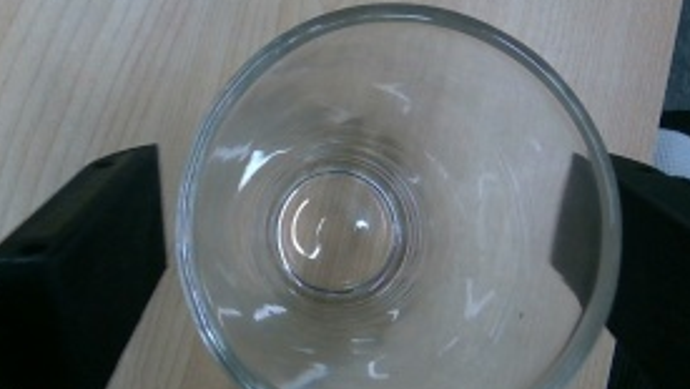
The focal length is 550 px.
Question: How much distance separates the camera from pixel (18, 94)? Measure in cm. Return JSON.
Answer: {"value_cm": 18}

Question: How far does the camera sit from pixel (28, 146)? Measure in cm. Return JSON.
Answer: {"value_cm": 18}

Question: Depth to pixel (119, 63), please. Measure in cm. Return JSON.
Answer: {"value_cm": 18}

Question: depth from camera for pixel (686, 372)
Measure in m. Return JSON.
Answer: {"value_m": 0.08}

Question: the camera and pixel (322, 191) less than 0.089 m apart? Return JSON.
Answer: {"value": false}

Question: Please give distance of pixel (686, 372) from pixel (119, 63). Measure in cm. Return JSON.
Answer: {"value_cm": 18}

